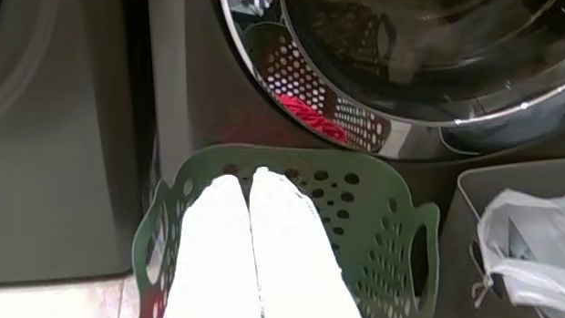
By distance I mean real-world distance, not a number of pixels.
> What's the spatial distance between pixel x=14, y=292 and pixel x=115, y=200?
264 millimetres.
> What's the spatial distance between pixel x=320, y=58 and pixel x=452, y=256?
320 millimetres.
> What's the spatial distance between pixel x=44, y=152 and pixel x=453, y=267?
571 millimetres.
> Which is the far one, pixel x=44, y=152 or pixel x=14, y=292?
Pixel x=14, y=292.
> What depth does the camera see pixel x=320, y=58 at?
714 millimetres.
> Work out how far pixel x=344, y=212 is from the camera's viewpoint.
846 millimetres.
